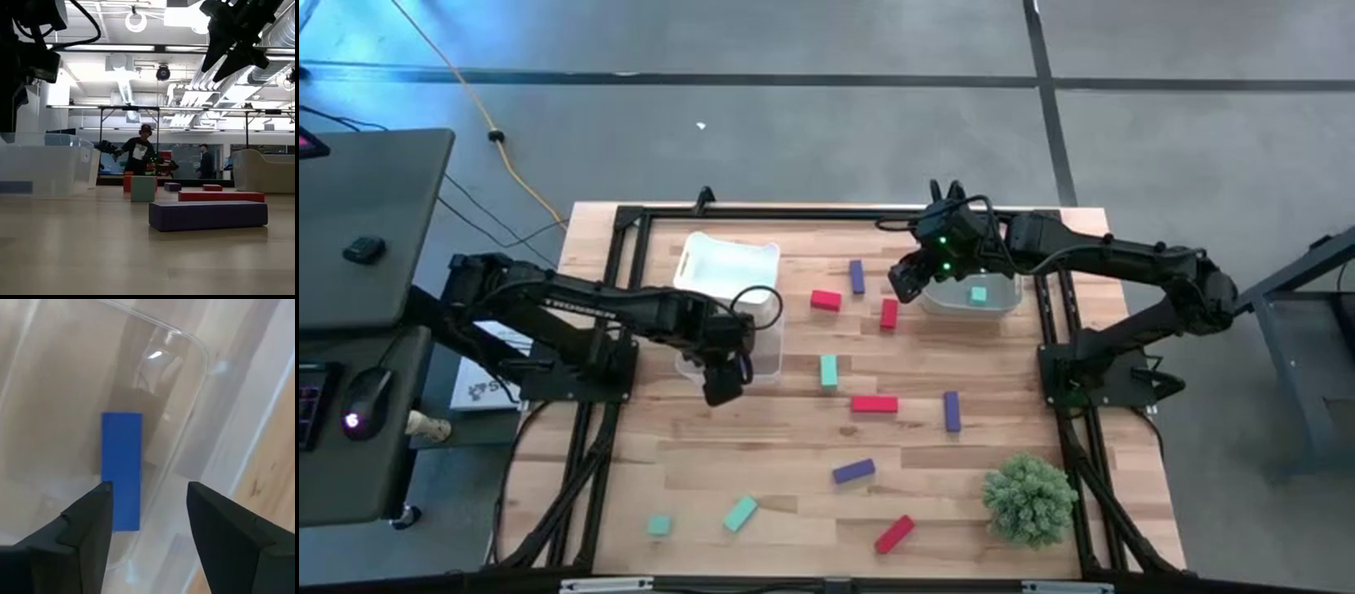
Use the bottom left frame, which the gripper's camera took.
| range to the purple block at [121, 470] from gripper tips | 2.3 inches |
